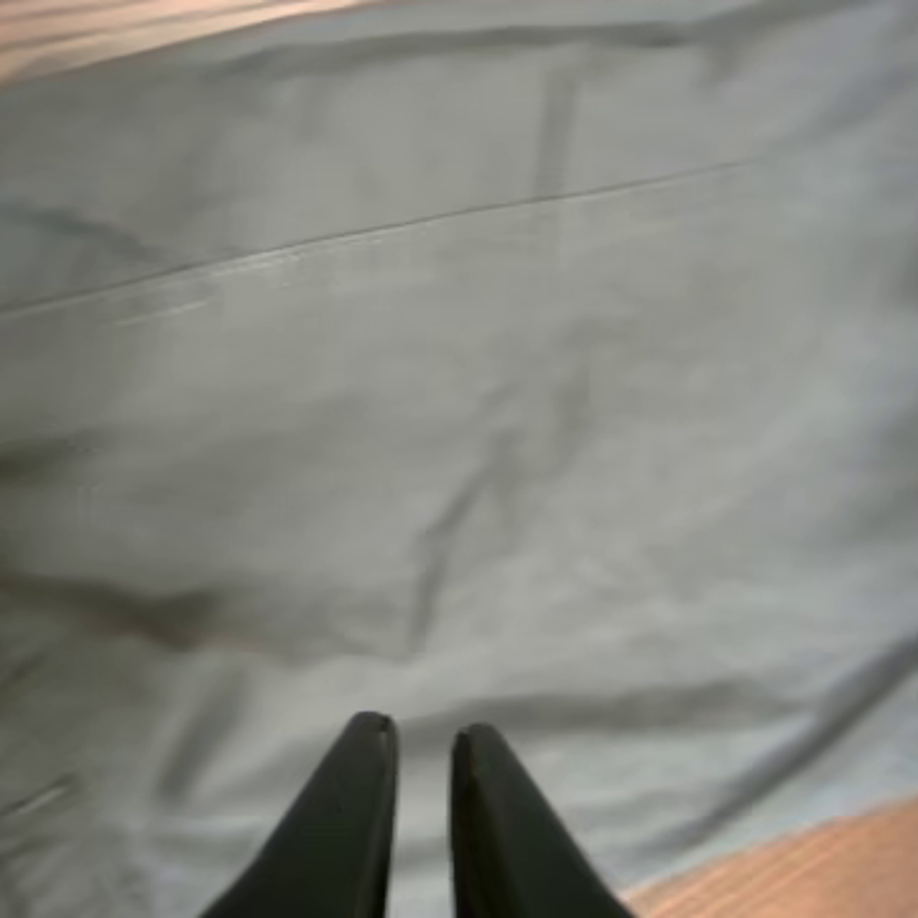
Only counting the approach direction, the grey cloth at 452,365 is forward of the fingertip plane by 15.8 cm.
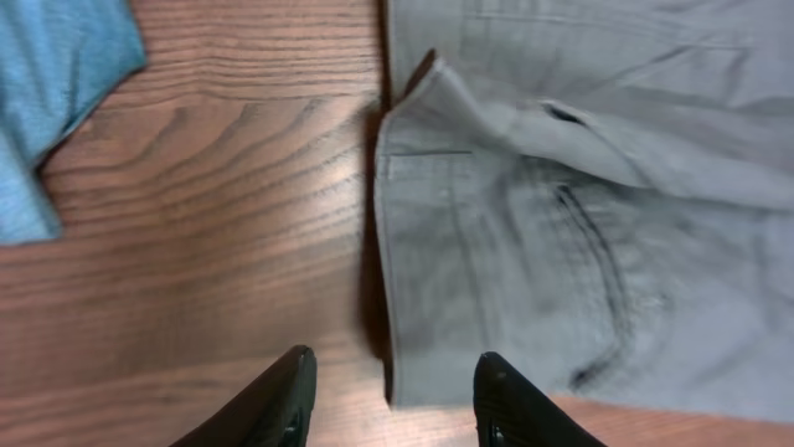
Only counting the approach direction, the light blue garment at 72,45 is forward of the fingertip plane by 10.4 cm.
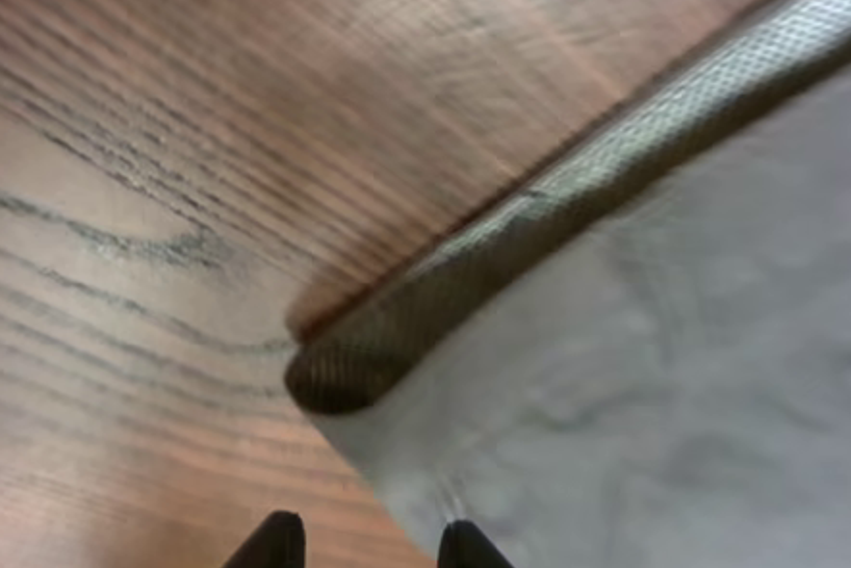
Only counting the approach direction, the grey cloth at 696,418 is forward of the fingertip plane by 6.8 cm.
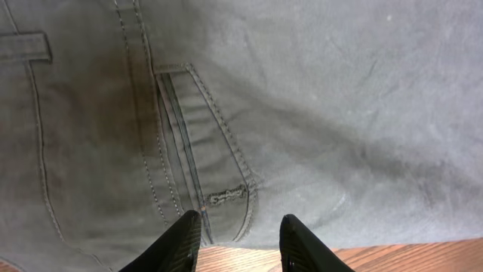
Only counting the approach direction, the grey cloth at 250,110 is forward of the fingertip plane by 9.0 cm.
